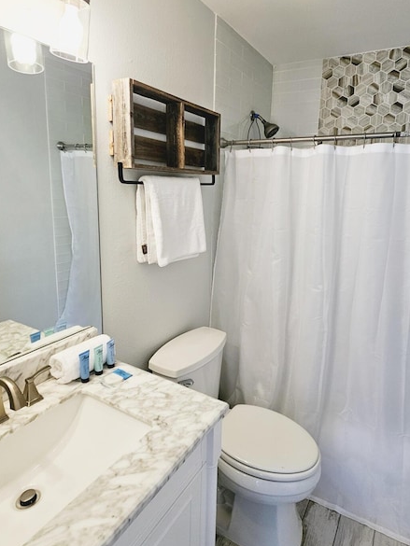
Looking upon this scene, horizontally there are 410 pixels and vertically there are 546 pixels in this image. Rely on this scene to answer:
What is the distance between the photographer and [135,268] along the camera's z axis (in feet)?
4.60

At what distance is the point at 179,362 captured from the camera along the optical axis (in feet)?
4.79

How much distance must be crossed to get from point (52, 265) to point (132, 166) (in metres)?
0.42

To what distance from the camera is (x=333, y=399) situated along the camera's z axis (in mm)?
1740

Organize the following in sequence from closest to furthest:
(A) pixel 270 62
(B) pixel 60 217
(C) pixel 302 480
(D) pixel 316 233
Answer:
(B) pixel 60 217 < (C) pixel 302 480 < (D) pixel 316 233 < (A) pixel 270 62

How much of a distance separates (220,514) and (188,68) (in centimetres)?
207

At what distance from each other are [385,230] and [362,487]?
123cm

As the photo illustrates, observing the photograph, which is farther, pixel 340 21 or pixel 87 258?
pixel 340 21

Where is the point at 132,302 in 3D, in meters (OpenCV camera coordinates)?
(-0.29, 0.11, 1.42)

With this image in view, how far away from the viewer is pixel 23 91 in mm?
946

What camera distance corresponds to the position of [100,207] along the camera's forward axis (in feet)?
3.98

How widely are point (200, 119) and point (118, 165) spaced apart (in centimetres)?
56

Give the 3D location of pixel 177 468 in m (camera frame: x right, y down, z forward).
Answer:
(-0.06, 0.45, 0.84)

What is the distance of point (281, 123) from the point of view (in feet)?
7.31

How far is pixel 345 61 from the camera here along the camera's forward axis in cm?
192

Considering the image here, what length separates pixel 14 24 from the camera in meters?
0.89

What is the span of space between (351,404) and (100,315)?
1.29 metres

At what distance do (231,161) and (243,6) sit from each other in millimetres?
734

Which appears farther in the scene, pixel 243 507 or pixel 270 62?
pixel 270 62

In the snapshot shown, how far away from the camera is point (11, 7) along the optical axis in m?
0.87

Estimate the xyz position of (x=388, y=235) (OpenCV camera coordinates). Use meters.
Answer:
(0.84, -0.18, 1.45)

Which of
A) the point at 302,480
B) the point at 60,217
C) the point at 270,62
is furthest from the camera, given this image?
the point at 270,62

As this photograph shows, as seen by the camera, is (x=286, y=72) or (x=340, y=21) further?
(x=286, y=72)
